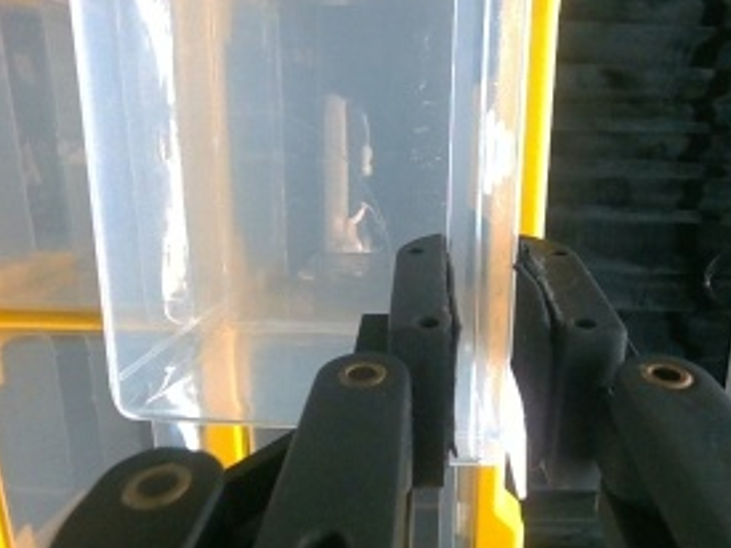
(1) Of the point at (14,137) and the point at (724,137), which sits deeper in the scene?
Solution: the point at (724,137)
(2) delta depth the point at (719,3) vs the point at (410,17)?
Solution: 153 cm
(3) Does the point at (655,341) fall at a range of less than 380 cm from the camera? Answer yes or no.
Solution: yes
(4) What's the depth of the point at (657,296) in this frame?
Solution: 183 cm
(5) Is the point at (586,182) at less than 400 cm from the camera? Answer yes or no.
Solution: yes
